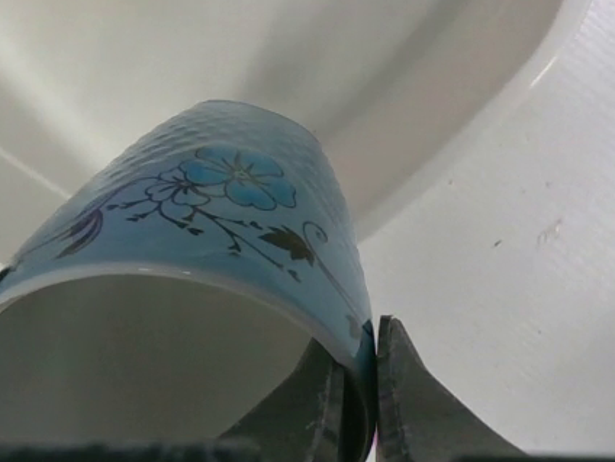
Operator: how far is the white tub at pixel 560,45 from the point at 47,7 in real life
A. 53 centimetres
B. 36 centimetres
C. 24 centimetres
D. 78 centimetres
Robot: C.
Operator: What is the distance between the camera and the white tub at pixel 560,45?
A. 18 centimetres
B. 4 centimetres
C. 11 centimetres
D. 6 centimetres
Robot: A.
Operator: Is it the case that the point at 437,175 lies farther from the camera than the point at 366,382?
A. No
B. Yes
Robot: B.
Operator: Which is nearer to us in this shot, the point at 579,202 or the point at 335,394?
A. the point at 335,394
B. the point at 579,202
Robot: A.
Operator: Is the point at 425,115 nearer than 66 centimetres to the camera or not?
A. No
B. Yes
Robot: B.
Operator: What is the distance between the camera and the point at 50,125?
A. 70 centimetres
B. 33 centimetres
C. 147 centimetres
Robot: B.
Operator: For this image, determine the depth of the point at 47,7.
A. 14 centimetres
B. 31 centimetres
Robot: B.
